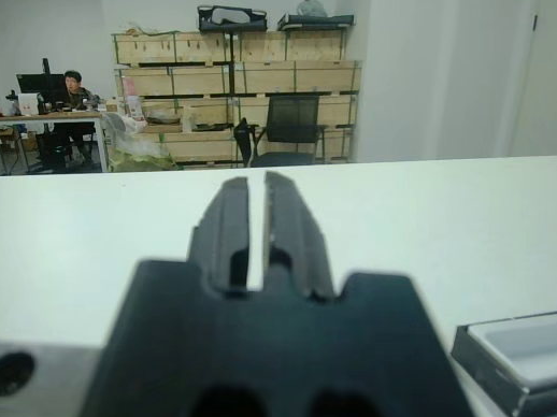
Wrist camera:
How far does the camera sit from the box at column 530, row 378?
About 156 millimetres
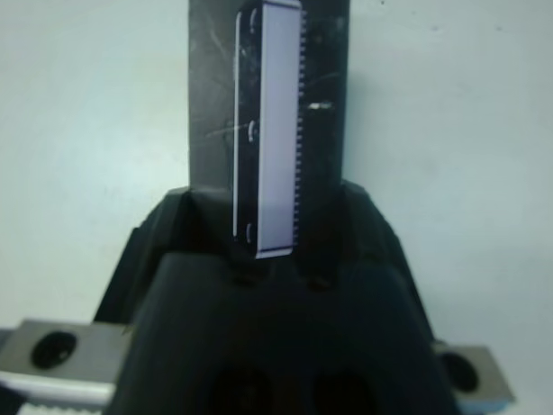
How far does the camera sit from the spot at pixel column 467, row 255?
About 145 millimetres
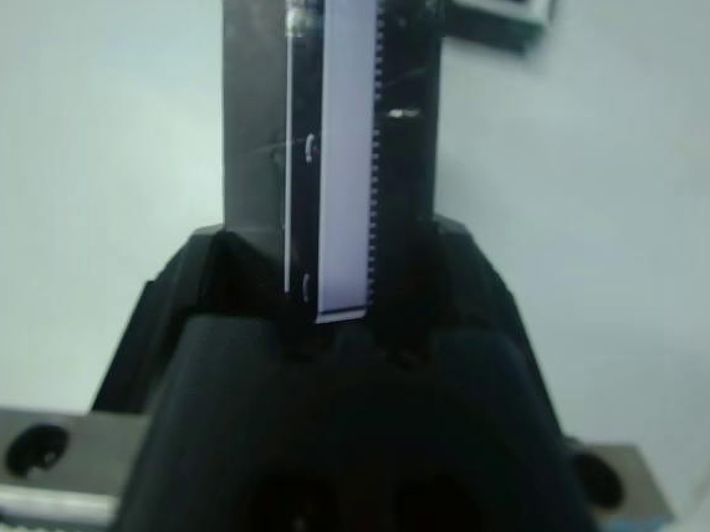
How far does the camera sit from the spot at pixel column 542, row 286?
About 179 millimetres
